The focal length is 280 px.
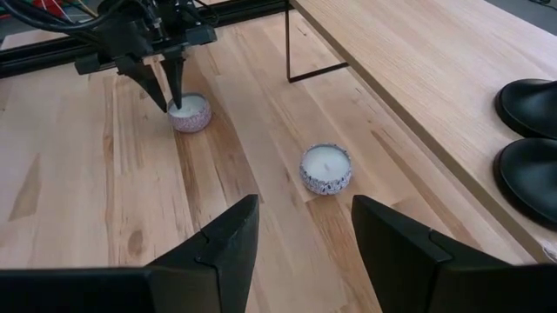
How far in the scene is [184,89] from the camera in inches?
19.39

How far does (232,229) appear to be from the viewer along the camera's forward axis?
7.5 centimetres

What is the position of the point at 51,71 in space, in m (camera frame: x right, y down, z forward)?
(-0.456, -0.167, 0.547)

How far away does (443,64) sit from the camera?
0.26m

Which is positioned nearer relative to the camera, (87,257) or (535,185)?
(535,185)

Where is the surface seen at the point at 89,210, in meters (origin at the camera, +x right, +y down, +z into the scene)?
(-0.246, 0.068, 0.352)

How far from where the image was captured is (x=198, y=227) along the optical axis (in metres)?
0.33

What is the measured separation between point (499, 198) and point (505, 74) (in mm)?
136

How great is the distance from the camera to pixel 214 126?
1.419ft

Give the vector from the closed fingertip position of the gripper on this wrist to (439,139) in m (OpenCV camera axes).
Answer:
(0.103, -0.031, 0.096)

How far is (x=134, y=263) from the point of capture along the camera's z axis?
1.014ft

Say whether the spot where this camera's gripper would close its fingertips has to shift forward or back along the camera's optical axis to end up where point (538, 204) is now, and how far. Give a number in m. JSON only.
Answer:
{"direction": "forward", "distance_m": 0.051}

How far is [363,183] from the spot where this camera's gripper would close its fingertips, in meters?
0.26

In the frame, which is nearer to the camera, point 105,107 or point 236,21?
point 105,107

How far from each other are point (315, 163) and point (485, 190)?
0.613 feet

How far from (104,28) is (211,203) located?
0.23 meters

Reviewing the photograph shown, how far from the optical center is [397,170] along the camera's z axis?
0.36 m

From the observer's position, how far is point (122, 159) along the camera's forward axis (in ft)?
1.32

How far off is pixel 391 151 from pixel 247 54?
0.33 meters

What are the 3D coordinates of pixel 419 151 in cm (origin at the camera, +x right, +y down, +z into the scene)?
(18.3, -0.7, 38.2)

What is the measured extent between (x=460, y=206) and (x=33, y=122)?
646mm

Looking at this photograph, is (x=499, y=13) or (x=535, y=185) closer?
(x=535, y=185)

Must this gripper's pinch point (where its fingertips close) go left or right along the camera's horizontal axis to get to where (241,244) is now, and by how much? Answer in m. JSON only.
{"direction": "left", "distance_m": 0.022}

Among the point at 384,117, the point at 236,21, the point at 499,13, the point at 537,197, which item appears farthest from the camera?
the point at 236,21

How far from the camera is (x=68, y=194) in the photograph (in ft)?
1.21

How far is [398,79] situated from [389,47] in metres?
0.05

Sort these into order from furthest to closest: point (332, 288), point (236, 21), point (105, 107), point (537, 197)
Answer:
point (236, 21)
point (105, 107)
point (332, 288)
point (537, 197)
